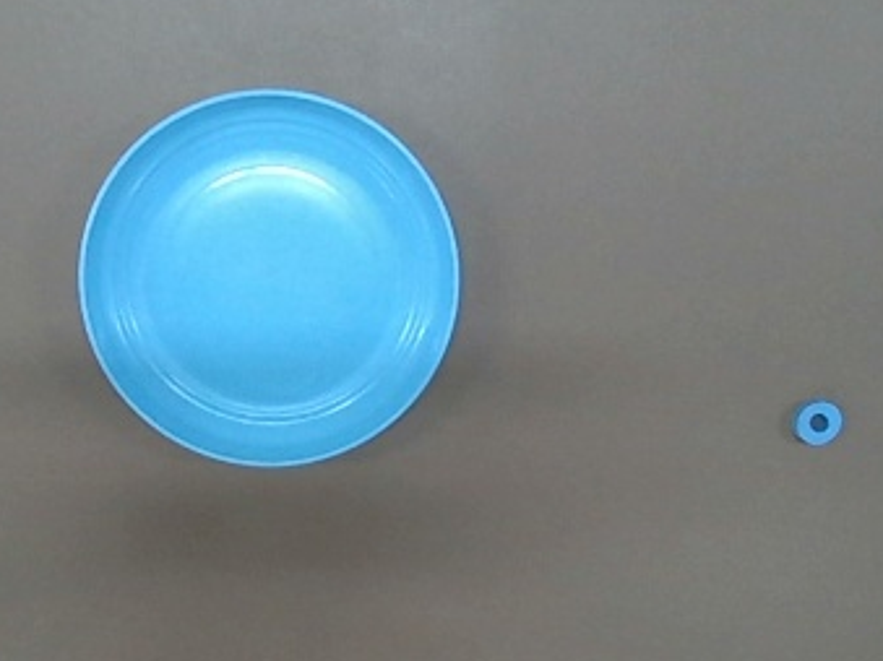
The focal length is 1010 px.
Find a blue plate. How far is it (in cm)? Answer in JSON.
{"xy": [269, 251], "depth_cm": 53.8}
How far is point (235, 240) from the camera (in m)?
0.54
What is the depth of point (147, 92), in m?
0.53
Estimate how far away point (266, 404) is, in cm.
55.0
